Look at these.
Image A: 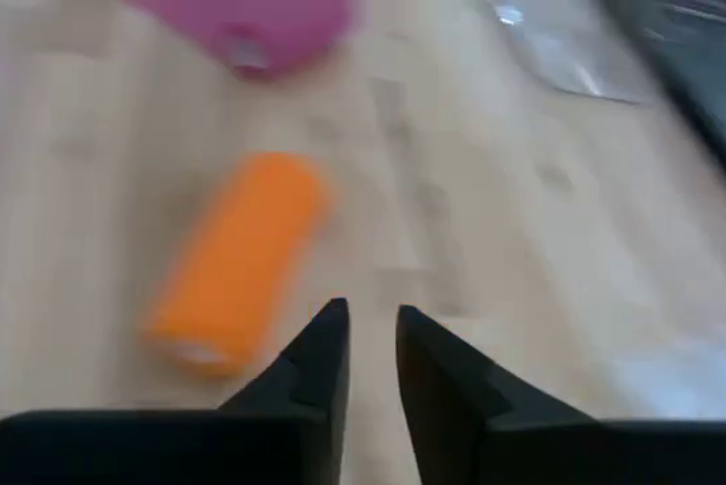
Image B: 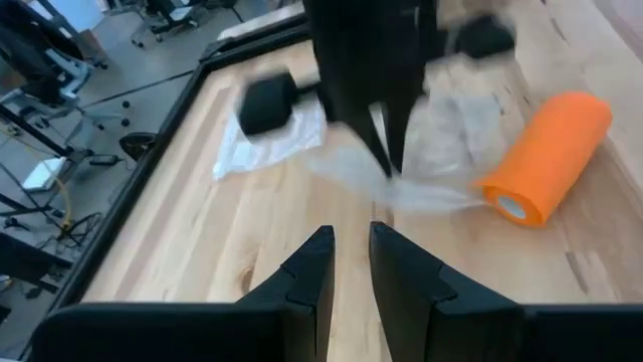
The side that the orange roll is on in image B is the right.
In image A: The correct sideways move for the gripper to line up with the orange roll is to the left.
